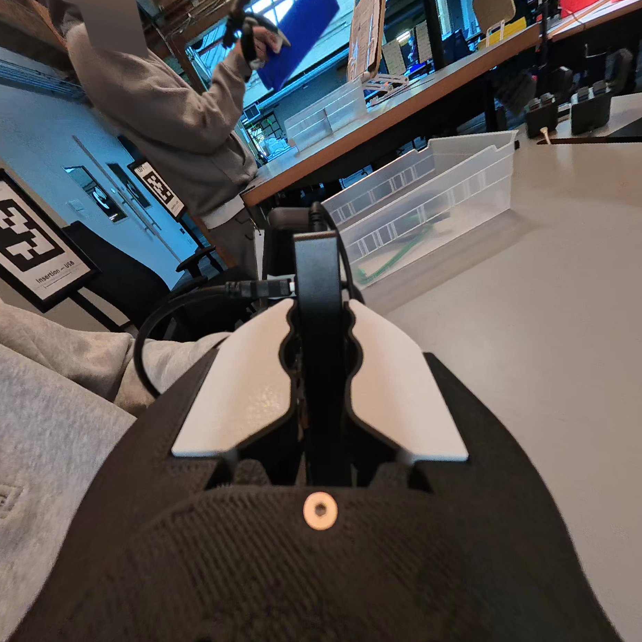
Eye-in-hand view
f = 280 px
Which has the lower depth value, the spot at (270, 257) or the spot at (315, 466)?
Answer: spot at (315, 466)
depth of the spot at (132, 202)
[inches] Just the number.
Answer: 183.0
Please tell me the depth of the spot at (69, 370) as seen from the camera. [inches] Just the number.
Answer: 12.0
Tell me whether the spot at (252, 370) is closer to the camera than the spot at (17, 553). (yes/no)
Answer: Yes.
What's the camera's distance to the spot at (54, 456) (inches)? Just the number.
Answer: 9.1
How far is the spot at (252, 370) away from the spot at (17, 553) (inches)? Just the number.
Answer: 10.0
